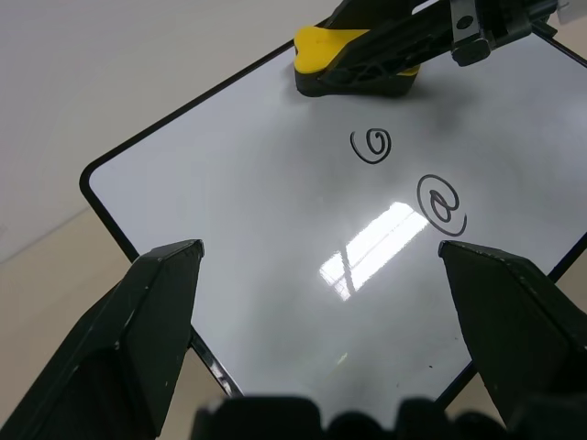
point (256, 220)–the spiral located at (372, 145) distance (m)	0.075
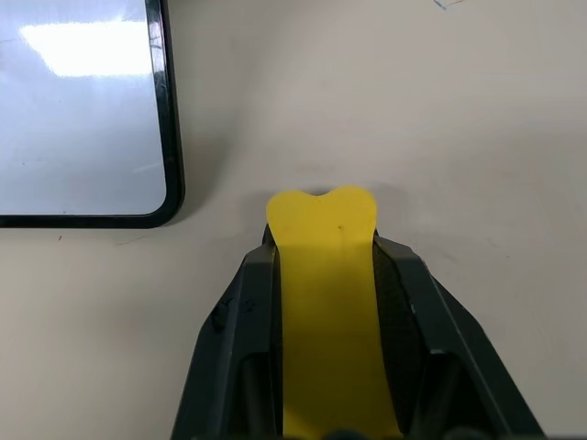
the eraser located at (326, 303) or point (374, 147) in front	eraser located at (326, 303)
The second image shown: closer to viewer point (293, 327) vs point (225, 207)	point (293, 327)
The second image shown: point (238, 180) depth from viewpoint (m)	0.111
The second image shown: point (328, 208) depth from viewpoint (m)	0.093
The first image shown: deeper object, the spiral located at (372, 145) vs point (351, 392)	spiral located at (372, 145)
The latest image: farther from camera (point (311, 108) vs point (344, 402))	point (311, 108)
